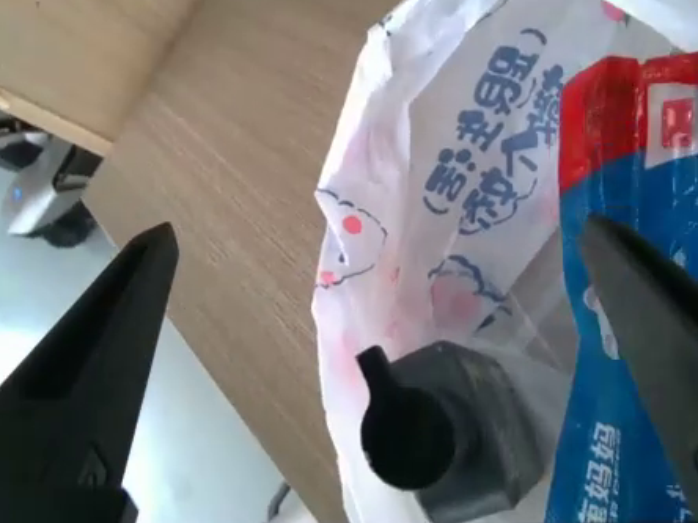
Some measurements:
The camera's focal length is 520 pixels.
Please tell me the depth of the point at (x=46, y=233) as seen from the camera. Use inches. roughly 63.3 inches
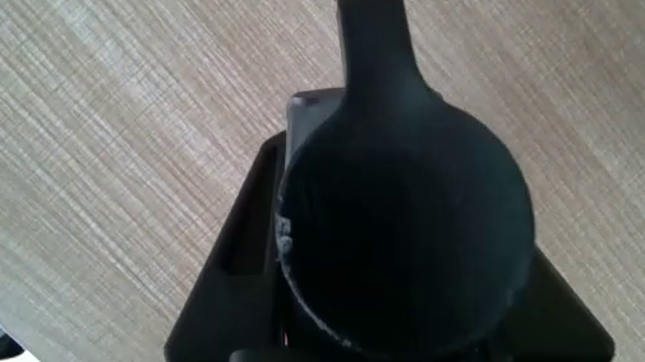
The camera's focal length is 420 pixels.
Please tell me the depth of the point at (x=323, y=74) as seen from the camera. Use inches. roughly 7.0 inches
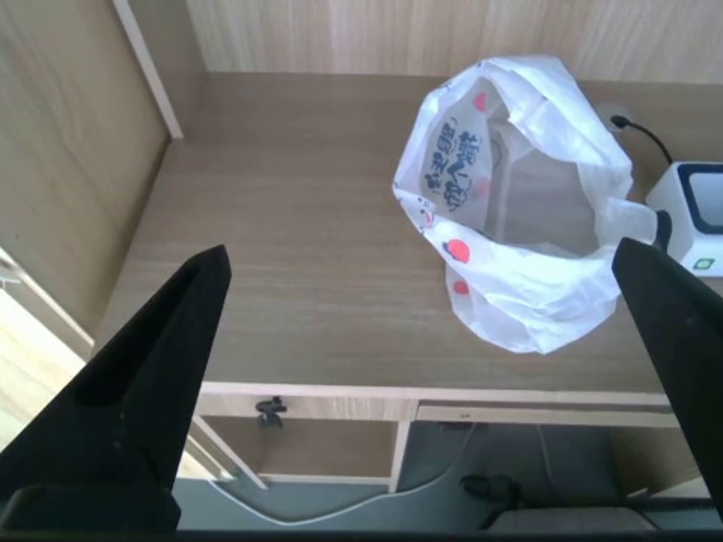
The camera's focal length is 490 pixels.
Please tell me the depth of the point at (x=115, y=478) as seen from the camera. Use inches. roughly 3.0 inches
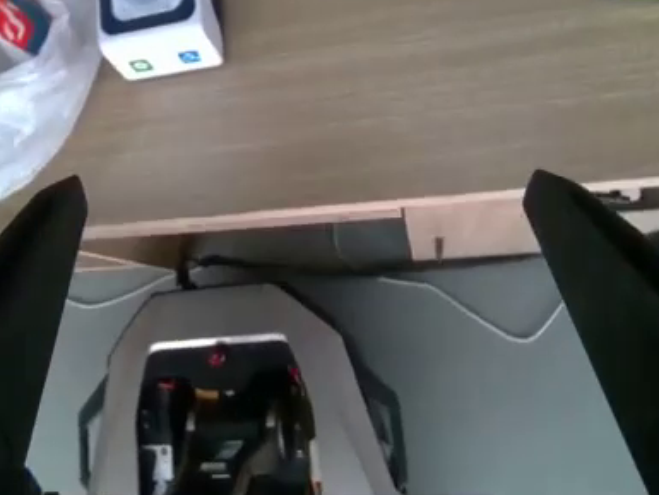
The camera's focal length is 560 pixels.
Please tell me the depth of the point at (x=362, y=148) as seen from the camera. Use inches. roughly 17.5 inches
